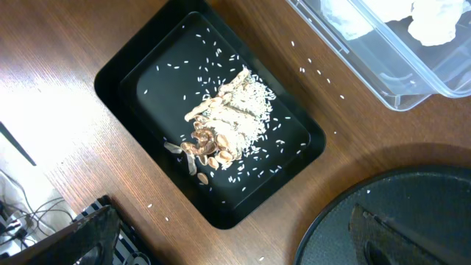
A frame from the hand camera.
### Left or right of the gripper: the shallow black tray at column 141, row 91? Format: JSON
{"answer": "left"}

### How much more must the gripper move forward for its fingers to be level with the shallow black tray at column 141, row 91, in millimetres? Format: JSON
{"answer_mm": 268}

